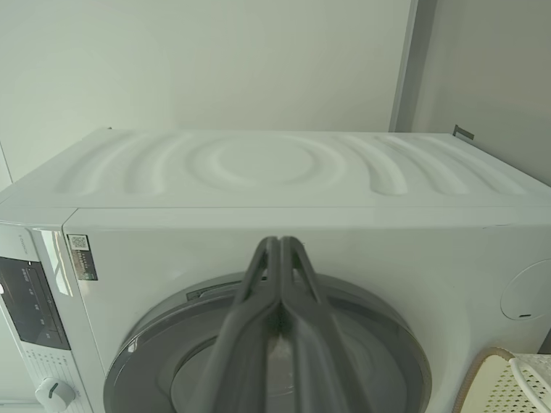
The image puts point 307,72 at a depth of 1007 mm.
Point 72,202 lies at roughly 477 mm from the camera.
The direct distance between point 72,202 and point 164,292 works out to 176 mm.
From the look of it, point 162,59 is 967 mm from the camera.
